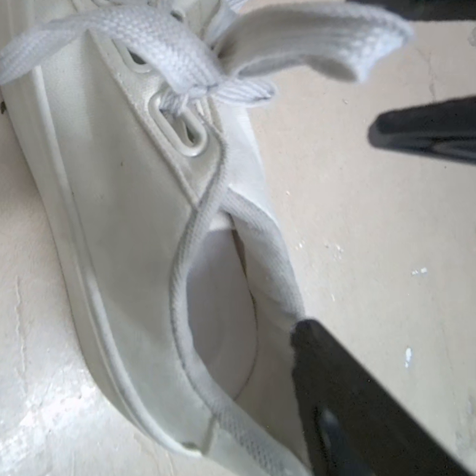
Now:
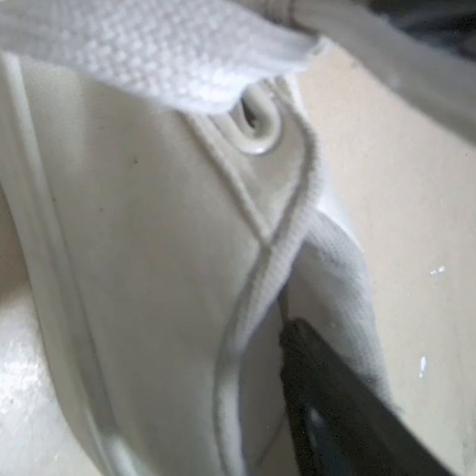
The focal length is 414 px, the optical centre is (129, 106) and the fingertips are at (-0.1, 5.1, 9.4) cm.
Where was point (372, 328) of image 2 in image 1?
[291, 278]
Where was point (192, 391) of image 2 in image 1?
[157, 305]
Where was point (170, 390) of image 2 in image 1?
[143, 308]
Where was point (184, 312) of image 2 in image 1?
[149, 255]
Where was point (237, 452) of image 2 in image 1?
[188, 344]
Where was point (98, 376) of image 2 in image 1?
[103, 313]
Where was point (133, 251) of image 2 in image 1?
[120, 221]
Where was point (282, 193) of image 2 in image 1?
[206, 177]
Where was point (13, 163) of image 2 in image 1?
[45, 169]
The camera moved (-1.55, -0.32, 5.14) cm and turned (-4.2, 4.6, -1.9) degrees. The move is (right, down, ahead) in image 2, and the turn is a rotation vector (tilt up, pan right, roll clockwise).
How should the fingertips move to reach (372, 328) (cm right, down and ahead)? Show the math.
Same point in image 1: (291, 278)
Lens distortion: small
Without the rotation = (291, 278) rotated by (4.2, -4.6, 1.9) degrees = (245, 244)
Parallax in x = 245 − 372 = -127 px
Pixels from centre = 245 − 129 = 116 px
Depth = (focal length × move right − pixels from centre × move ahead) ÷ parallax = (414 × (-1.55) − 116 × 5.14) ÷ (-127) = (-641.7 − 596.24) ÷ (-127) = -1237.94 ÷ (-127) = 9.7 cm
Right of the camera ≈ 5.8 cm
Down from the camera ≈ 4.9 cm
Offset = (right, down, depth) − fingertips = (5.8, 4.9, 9.7) − (-0.1, 5.1, 9.4) = (5.9, -0.2, 0.3) cm
Between the fingers? no
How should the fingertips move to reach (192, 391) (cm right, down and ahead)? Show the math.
Same point in image 1: (157, 305)
Lens distortion: small
Without the rotation = (157, 305) rotated by (4.2, -4.6, 1.9) degrees = (117, 269)
Parallax in y = 269 − 391 = -122 px
Pixels from centre = 269 − 106 = 163 px
Depth = (focal length × move down − pixels from centre × move ahead) ÷ parallax = (414 × (-0.32) − 163 × 5.14) ÷ (-122) = (-132.48 − 837.82) ÷ (-122) = -970.3 ÷ (-122) = 8.0 cm
Right of the camera ≈ 1.2 cm
Down from the camera ≈ 5.1 cm
Offset = (right, down, depth) − fingertips = (1.2, 5.1, 8.0) − (-0.1, 5.1, 9.4) = (1.3, 0.0, -1.4) cm
Between the fingers? yes
